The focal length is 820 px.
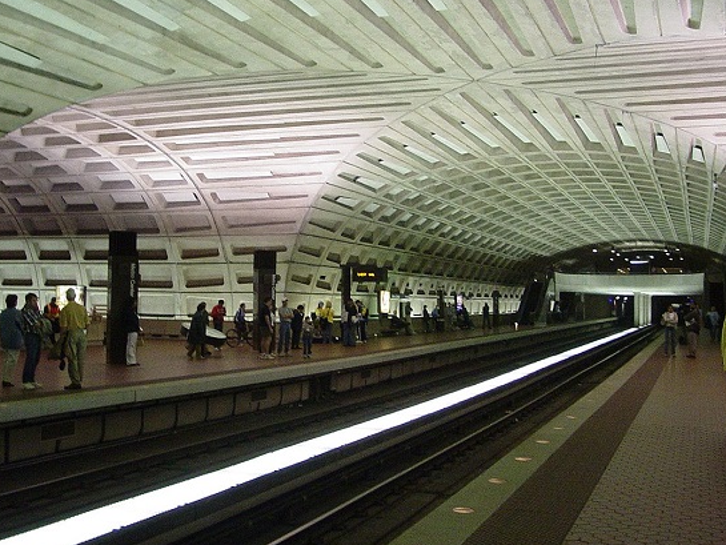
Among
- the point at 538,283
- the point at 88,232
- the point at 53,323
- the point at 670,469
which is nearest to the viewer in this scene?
the point at 670,469

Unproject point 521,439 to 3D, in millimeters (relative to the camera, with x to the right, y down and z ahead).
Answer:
(2275, 2392, 12000)

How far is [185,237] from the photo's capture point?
3079cm

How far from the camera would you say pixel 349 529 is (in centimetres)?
732

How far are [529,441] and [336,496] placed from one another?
3.05 meters

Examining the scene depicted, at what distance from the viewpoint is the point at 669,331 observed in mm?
26057

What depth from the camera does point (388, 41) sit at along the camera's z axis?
51.1 ft

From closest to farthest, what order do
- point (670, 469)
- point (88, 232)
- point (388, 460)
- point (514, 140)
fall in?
point (670, 469), point (388, 460), point (514, 140), point (88, 232)

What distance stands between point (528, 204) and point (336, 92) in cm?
2154

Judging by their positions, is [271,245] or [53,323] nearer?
[53,323]

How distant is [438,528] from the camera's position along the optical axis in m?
6.40

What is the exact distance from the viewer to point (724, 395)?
14.7 meters

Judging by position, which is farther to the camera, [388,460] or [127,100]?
[127,100]

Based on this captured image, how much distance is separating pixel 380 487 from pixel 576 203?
108ft

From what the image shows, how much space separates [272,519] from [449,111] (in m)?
16.1

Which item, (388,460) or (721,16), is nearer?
(388,460)

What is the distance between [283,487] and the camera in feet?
24.2

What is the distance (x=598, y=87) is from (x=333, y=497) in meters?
12.9

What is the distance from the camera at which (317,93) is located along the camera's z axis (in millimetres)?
19362

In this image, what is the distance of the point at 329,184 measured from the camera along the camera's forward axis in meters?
27.2

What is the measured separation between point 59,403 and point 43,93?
7.59 m

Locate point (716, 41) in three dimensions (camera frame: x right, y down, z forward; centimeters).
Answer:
(613, -401, 1445)

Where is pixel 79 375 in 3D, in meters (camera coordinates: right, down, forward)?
(-4.14, 1.50, 11.92)
